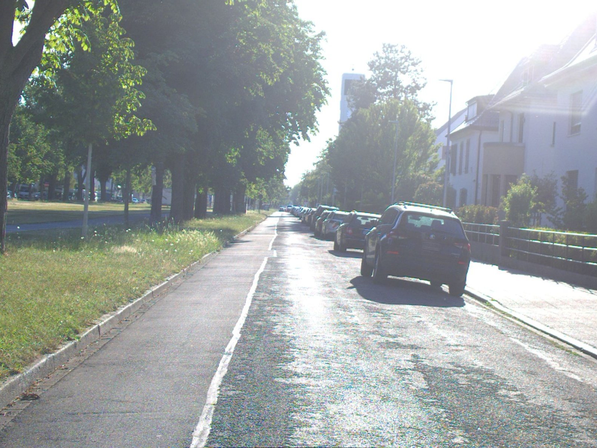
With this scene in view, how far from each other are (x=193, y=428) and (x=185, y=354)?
14.6ft

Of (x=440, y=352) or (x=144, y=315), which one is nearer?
(x=440, y=352)

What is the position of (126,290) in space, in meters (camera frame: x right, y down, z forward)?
(-2.64, 1.02, 19.63)

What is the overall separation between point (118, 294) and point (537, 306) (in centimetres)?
873

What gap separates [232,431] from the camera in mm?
9062

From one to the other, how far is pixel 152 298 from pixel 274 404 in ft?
32.5

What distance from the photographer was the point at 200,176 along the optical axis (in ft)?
221

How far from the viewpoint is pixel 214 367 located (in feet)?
40.6

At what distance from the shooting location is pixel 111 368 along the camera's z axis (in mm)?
12471

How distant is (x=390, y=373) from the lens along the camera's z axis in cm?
1209

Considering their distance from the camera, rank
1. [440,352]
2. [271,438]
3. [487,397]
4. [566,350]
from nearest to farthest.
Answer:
1. [271,438]
2. [487,397]
3. [440,352]
4. [566,350]

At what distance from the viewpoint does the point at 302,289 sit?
23865 millimetres

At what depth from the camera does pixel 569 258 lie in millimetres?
33522

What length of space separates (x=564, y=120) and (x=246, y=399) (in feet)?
177

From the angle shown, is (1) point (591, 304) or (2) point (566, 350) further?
(1) point (591, 304)

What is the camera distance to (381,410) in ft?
32.9

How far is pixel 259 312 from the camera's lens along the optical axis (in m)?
19.0

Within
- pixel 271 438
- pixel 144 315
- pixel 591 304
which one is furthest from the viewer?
pixel 591 304

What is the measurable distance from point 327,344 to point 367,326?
2326 mm

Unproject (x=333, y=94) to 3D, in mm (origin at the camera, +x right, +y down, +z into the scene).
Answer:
(1953, -7239, 71951)

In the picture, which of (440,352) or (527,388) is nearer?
(527,388)

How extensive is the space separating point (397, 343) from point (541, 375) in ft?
8.94

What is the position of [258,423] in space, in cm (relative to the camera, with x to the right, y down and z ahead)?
(-29, 145, 939)
